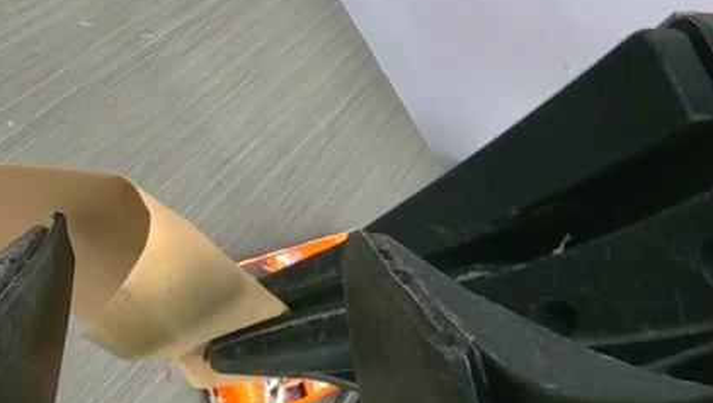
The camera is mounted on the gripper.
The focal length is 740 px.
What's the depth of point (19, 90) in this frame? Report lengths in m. 0.405 m
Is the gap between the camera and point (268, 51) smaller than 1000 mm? Yes
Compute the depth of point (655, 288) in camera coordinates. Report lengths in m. 0.146 m
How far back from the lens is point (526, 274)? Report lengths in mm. 159 mm
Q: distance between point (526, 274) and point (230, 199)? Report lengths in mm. 380 mm
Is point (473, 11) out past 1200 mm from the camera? No
